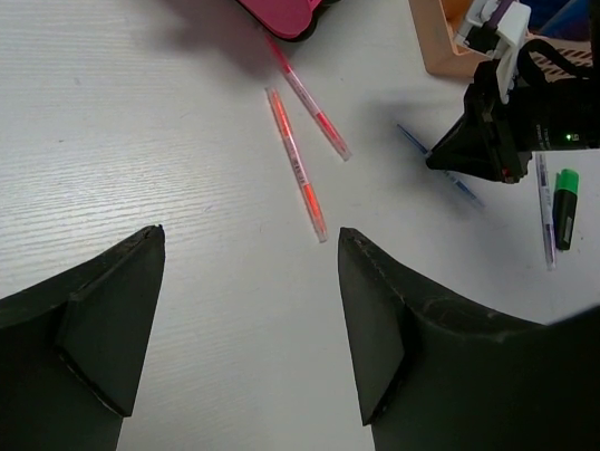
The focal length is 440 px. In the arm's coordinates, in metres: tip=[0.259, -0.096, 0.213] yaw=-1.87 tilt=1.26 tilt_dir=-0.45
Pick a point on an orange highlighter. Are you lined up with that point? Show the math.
Orange highlighter: pixel (274, 98)
Where the gripper would land if it went straight down: (144, 294)
Gap right in the picture: about 0.101 m
Gap up in the picture: about 0.182 m
Picture right, in the arm's axes = (cos(yaw), sin(yaw)) = (cos(-1.87), sin(-1.87)) = (-0.295, -0.956)
Picture up, in the arm's axes = (-sin(yaw), cos(yaw)) = (0.956, -0.295)
Move = gap right * picture right + gap up * picture up = 0.101 * (-0.295, -0.956) + 0.182 * (0.956, -0.295) = (0.144, -0.150) m
New position = tip + move = (0.259, -0.096) + (0.144, -0.150) = (0.403, -0.246) m
Distance to move = sqrt(0.144^2 + (-0.150)^2) = 0.208 m
Lined up (within 0.02 m)? 0.208 >= 0.02, so no
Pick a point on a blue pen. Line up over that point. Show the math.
Blue pen: pixel (450, 176)
Where the gripper would land if it went straight down: (144, 294)
Gap right in the picture: about 0.315 m
Gap up in the picture: about 0.139 m
Picture right, in the arm's axes = (cos(yaw), sin(yaw)) = (cos(-1.87), sin(-1.87)) = (-0.295, -0.956)
Picture up, in the arm's axes = (-sin(yaw), cos(yaw)) = (0.956, -0.295)
Move = gap right * picture right + gap up * picture up = 0.315 * (-0.295, -0.956) + 0.139 * (0.956, -0.295) = (0.040, -0.342) m
New position = tip + move = (0.259, -0.096) + (0.040, -0.342) = (0.299, -0.438) m
Distance to move = sqrt(0.040^2 + (-0.342)^2) = 0.344 m
Lined up before the move (within 0.02 m)? 0.344 >= 0.02, so no
